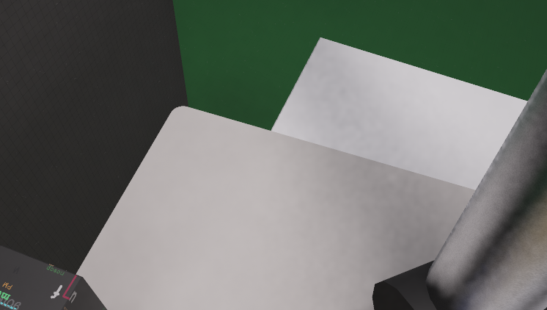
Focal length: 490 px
| farthest of pixel (103,294) and pixel (230,35) | pixel (230,35) |
| pixel (32,283) vs pixel (446,283) depth delta | 53 millimetres |
| distance pixel (124,263) to pixel (103,294) | 42 millimetres |
| distance from pixel (446,283) to pixel (32,283) | 292 millimetres |
| pixel (9,203) z distance from camera | 676 millimetres |
| spatial distance pixel (230,35) to pixel (9,203) | 1509 millimetres |
